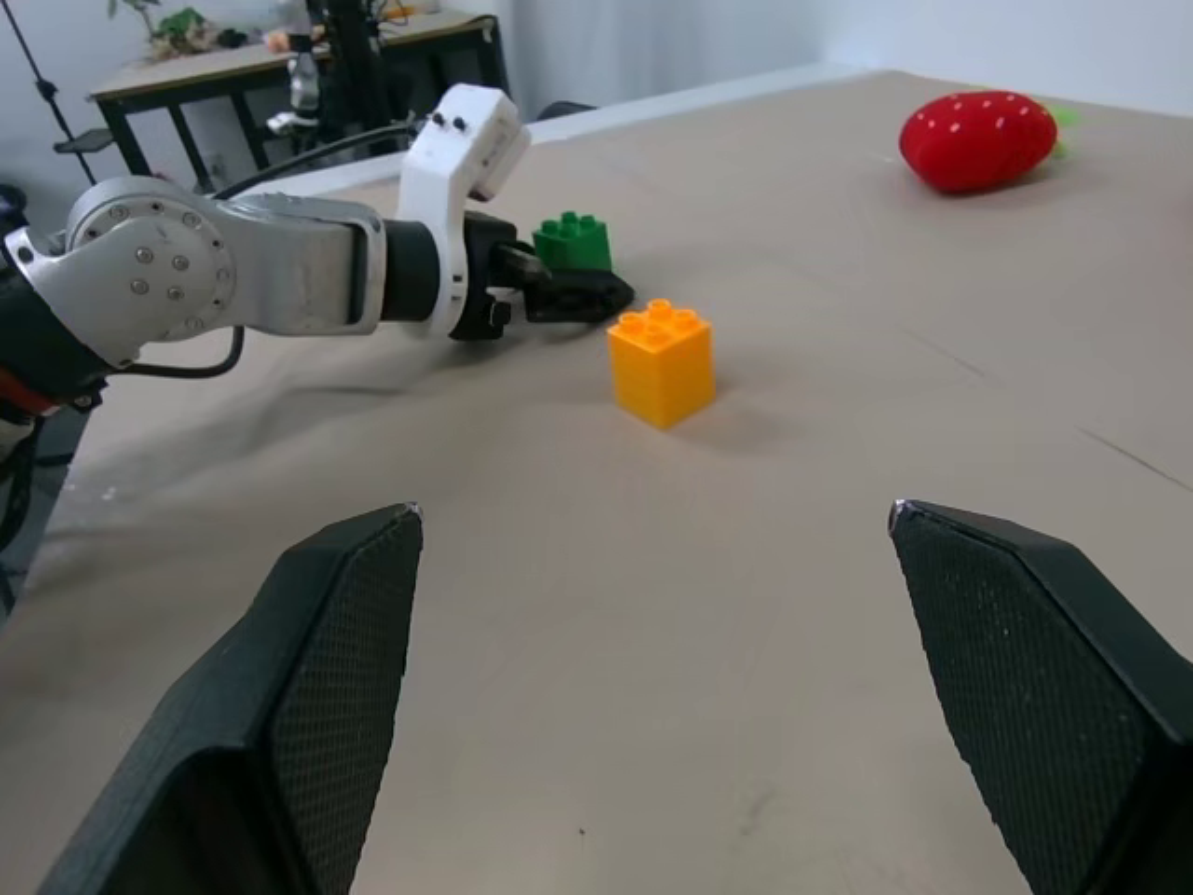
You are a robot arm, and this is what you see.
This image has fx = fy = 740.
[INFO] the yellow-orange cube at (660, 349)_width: 4.4 cm
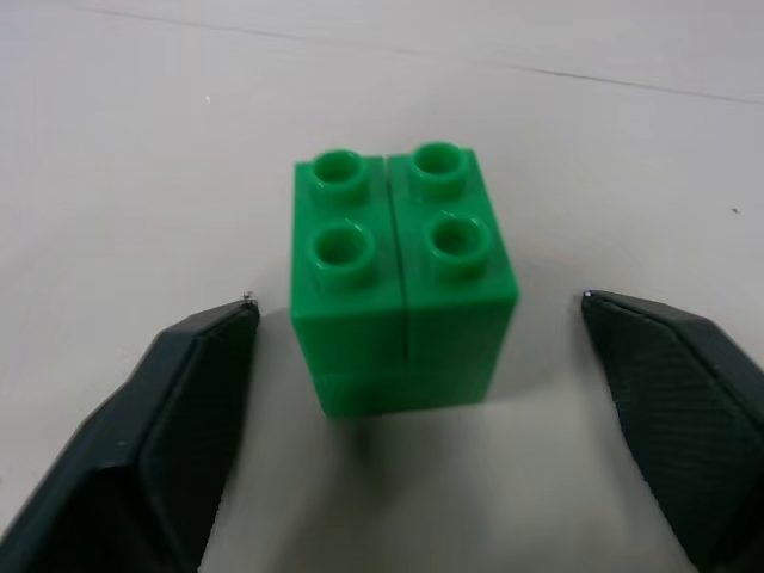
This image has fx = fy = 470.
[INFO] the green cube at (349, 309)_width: 1.6 cm
